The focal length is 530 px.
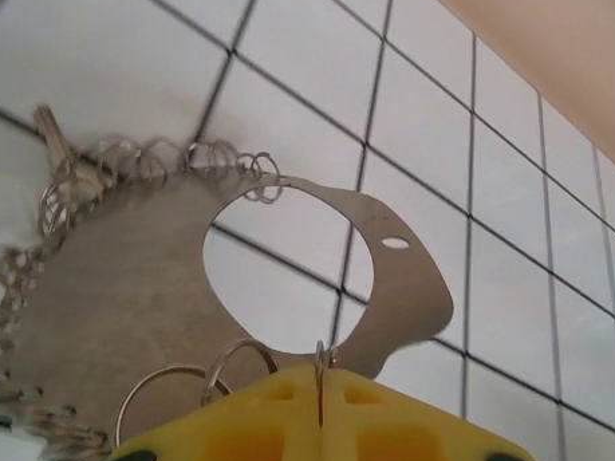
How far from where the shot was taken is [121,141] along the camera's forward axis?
9.00 inches

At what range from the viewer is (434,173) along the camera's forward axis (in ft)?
1.194

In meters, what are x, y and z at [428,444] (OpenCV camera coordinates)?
(0.016, 0.028, 0.072)

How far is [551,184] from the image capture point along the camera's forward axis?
468 mm

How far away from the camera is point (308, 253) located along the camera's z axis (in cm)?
27.4

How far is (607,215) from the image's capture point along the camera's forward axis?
52.3 centimetres

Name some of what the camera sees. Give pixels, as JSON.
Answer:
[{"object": "keyring", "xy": [150, 294]}]

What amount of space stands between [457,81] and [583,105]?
0.205 metres

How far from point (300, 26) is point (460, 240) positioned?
175 millimetres

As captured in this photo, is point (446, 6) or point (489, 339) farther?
point (446, 6)

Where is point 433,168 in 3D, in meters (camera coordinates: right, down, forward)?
(0.087, -0.043, 0.365)

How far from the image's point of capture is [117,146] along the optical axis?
0.744 ft

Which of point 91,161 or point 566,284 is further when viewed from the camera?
point 566,284

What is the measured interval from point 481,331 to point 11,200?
275mm

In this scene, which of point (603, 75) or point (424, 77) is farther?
point (603, 75)

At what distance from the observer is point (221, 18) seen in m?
0.288

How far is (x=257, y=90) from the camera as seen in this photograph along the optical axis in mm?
287
